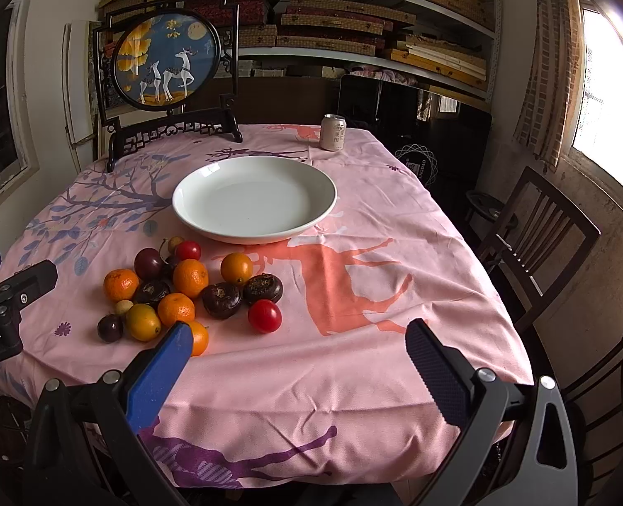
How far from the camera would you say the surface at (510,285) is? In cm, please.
About 112.0 cm.
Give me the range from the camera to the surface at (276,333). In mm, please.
About 237 mm.
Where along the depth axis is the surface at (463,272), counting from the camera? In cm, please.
About 31.0 cm.
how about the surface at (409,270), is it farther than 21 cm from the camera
Yes.
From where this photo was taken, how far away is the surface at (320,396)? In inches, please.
About 7.2 in.
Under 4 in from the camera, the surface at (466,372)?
Yes.
